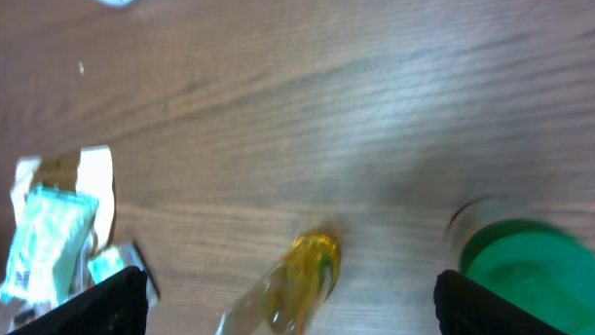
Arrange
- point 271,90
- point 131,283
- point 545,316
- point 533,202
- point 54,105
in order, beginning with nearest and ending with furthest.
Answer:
point 131,283 < point 545,316 < point 533,202 < point 271,90 < point 54,105

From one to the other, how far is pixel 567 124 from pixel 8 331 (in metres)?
0.702

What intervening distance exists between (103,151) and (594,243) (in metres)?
0.450

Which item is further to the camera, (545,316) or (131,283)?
(545,316)

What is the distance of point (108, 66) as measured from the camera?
1.116 ft

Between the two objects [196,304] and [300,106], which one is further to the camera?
[196,304]

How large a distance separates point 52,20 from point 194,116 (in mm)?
223

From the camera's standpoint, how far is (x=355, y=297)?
27.4cm

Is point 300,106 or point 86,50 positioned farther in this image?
point 86,50

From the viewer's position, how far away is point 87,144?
36.3 cm

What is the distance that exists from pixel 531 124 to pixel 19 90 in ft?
1.781

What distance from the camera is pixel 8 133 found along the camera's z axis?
0.409 meters

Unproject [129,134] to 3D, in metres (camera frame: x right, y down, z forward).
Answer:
(-0.182, -0.035, 0.340)

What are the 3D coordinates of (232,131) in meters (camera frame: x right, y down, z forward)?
(-0.061, -0.033, 0.297)

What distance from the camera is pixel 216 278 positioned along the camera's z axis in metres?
0.322

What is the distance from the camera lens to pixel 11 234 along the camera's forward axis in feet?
1.411

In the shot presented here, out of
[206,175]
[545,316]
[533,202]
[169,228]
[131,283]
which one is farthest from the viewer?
[169,228]

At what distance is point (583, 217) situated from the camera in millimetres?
213

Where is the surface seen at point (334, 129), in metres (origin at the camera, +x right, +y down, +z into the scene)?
(0.031, -0.032, 0.264)

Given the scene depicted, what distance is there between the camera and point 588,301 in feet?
0.473

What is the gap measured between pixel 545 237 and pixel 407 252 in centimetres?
11.6

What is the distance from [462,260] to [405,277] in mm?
93

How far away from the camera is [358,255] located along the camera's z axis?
0.269 meters
